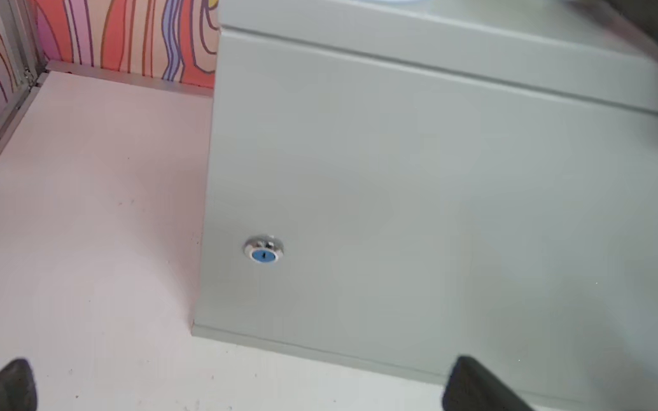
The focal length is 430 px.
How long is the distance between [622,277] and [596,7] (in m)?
0.162

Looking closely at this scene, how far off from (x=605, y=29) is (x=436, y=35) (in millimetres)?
67

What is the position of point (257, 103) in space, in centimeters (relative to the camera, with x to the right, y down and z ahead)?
(-3.3, -4.3, 18.7)

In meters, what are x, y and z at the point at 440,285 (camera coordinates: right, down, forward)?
(0.068, 0.046, 0.312)

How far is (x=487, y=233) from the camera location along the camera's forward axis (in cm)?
26.3

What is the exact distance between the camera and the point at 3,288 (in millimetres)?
377

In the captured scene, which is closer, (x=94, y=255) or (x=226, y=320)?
(x=226, y=320)

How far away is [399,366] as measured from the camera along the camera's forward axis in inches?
17.35

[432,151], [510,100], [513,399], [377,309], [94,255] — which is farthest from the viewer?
[94,255]

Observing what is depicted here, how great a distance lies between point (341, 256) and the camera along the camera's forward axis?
289mm

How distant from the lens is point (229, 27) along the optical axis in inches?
6.11

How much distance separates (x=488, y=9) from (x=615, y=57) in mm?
46

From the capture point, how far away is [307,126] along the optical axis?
0.651 feet

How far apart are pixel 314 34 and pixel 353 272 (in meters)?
0.179

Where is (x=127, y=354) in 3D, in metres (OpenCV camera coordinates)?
(-0.189, 0.129, 0.388)

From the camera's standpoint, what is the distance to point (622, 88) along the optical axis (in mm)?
183

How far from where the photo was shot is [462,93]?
0.184m

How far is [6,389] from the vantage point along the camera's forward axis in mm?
78

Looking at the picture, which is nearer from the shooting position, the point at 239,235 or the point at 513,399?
the point at 513,399

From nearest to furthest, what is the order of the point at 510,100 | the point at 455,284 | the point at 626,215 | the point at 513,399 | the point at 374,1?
the point at 513,399 → the point at 374,1 → the point at 510,100 → the point at 626,215 → the point at 455,284

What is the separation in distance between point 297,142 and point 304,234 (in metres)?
0.078

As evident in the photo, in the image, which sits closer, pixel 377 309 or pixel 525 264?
pixel 525 264

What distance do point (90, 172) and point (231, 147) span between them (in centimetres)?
35.1
